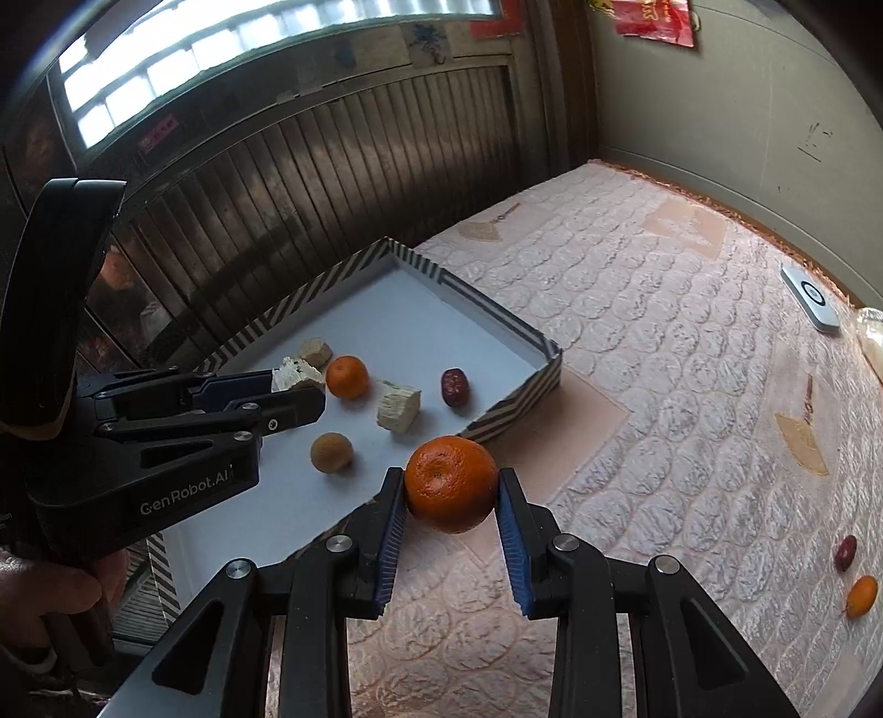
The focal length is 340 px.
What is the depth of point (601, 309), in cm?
25.9
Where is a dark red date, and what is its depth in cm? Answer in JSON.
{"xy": [455, 385], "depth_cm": 22.1}
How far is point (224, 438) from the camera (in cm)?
9.5
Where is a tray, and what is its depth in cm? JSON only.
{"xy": [387, 305], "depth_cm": 30.9}
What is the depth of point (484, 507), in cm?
10.8
